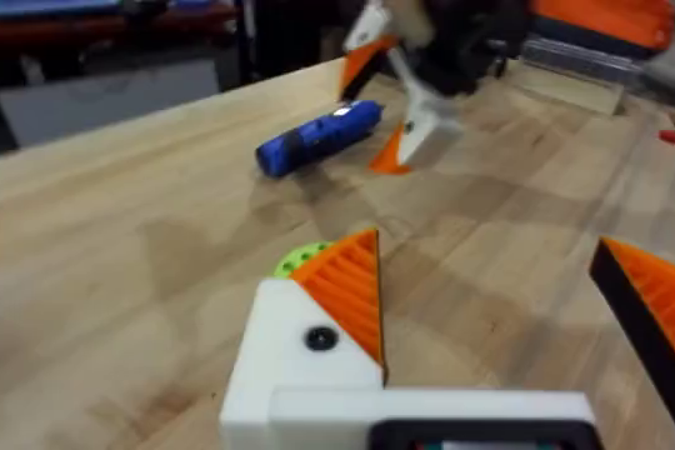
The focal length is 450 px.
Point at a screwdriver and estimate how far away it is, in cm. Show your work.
Position in the image: (318, 135)
Edges: (313, 120), (329, 155)
Size in pixels = √((329 - 313)² + (155 - 120)²) = 38 px
True size ≈ 4.6 cm
Depth = focal length · true size / size in pixels = 450 · 4.6 / 38 = 54.5 cm
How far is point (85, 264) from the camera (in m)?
0.384
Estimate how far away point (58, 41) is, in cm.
119.6
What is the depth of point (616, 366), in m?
0.360
